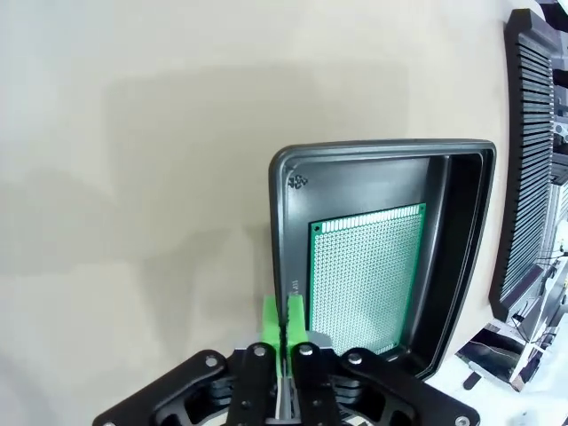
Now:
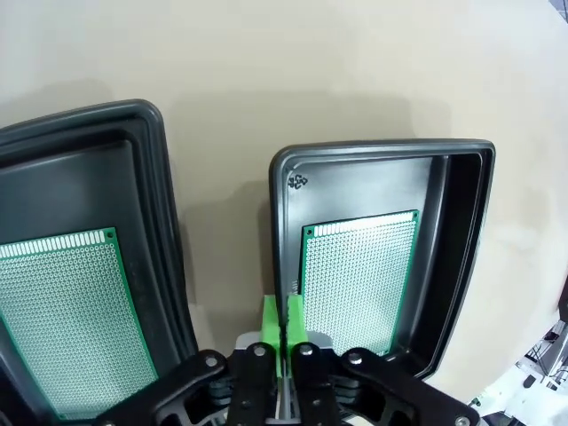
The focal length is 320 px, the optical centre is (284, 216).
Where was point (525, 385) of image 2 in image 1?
[467, 384]
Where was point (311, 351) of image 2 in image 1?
on the gripper
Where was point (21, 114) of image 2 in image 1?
out of view
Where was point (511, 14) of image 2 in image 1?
out of view
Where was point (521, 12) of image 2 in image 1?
out of view
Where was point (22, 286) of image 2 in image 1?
out of view
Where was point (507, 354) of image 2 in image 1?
hidden
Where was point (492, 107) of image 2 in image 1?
[126, 105]
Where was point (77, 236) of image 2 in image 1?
out of view
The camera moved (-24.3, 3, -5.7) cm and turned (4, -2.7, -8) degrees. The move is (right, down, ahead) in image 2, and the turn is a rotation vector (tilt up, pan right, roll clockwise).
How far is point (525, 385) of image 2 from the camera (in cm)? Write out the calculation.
Same point in image 1: (467, 384)
Lens distortion: too large to triangulate
Depth: about 54.2 cm
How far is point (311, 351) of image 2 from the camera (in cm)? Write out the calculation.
Same point in image 1: it moves with the camera, so can't triangulate
Depth: about 10.5 cm
